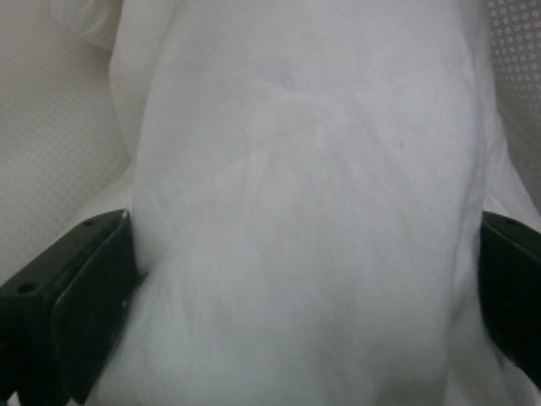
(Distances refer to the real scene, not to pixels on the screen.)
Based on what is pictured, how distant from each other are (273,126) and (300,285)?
0.110 ft

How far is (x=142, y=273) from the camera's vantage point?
0.272 feet

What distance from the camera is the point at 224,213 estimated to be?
0.076m

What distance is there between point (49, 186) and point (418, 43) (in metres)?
0.150

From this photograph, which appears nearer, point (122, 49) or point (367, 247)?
point (367, 247)

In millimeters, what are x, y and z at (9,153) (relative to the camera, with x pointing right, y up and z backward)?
(-119, 23, -162)

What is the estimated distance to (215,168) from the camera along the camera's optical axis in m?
0.078

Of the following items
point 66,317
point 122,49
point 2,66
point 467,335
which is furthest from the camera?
point 2,66

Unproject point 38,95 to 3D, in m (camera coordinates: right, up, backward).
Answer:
(-0.119, 0.055, -0.183)

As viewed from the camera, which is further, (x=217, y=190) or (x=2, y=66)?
(x=2, y=66)

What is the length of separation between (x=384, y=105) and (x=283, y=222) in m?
0.033

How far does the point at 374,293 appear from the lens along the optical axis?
2.80 inches

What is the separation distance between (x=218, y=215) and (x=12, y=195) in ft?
0.405

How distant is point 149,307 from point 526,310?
7.6 cm

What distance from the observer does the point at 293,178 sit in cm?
7.6

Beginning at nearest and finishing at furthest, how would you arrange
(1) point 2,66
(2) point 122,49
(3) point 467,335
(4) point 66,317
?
(4) point 66,317 < (3) point 467,335 < (2) point 122,49 < (1) point 2,66

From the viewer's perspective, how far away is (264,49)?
82 millimetres

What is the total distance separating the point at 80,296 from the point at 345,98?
6.5cm

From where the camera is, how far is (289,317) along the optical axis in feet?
0.231

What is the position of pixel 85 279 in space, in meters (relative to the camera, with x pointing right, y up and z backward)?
(-0.034, -0.014, -0.066)

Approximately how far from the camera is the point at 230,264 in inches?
2.87

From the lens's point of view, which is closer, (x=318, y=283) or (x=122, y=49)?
(x=318, y=283)

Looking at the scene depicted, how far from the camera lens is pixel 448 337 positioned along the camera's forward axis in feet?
0.244
